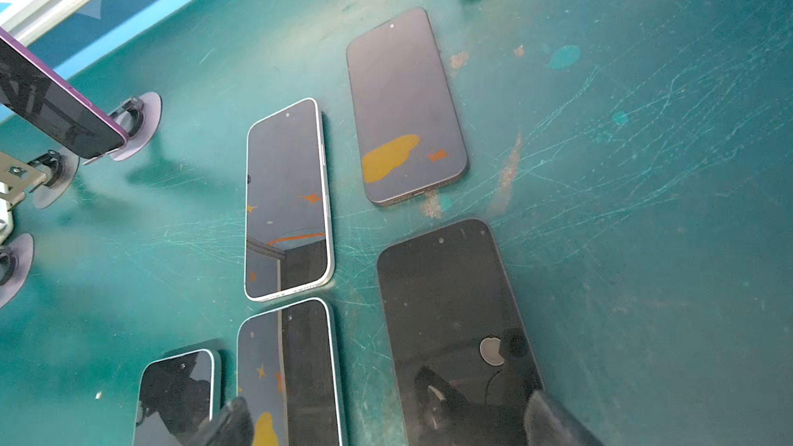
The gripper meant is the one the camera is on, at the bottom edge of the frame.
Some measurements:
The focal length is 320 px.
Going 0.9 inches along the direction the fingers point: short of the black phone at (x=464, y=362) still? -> Yes
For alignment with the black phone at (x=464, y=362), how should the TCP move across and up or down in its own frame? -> Right 4.3 centimeters; down 4.2 centimeters
